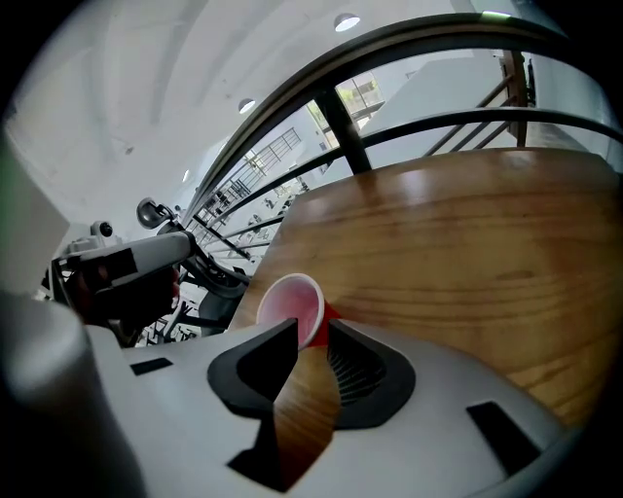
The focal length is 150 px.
From where the camera sits, does the spot at pixel (361, 318) lie nearer than the spot at pixel (411, 195)? yes
From where the camera sits, does the spot at pixel (229, 319) lie nearer than the spot at pixel (266, 120)? no
From where the camera sits, does the spot at pixel (216, 273) lie nearer than the spot at pixel (231, 147)? no
At what distance from the camera does the spot at pixel (206, 316) appear? 35.3 inches
